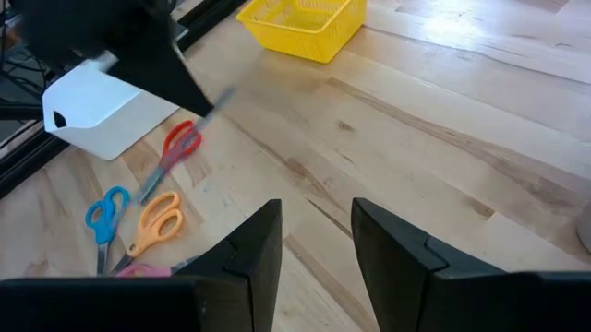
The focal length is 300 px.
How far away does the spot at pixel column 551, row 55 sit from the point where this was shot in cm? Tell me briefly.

Depth: 27.8 cm.

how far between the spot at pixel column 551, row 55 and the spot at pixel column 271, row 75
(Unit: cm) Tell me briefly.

Estimated: 30.3 cm.

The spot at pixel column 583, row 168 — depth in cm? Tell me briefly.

Somewhere near 21.9 cm.

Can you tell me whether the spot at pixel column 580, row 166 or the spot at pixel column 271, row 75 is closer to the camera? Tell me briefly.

Closer: the spot at pixel column 580, row 166

